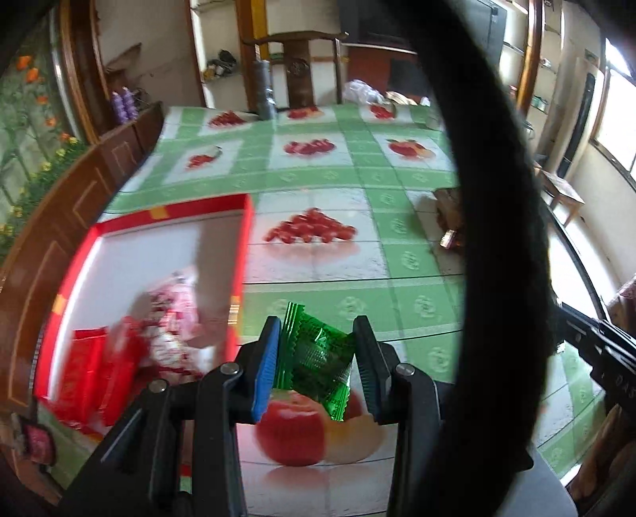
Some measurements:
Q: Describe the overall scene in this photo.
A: A gripper is reaching over a dining table in a home, with a shiny wrapped item between its jaws. The table has a checked cloth printed with fruit, and an open box with a few packets sits on it. Behind the table are a chair, shelves and a bright window.
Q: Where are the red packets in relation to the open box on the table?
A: Inside the box
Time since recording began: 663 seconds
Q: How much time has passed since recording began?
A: 663 seconds have passed since recording began.
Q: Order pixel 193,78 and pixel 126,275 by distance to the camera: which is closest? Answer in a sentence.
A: The closer one is pixel 126,275.
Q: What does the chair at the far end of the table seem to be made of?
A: Dark wood
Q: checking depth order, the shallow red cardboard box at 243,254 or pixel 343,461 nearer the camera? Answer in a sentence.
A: Pixel 343,461 is closer to the camera.
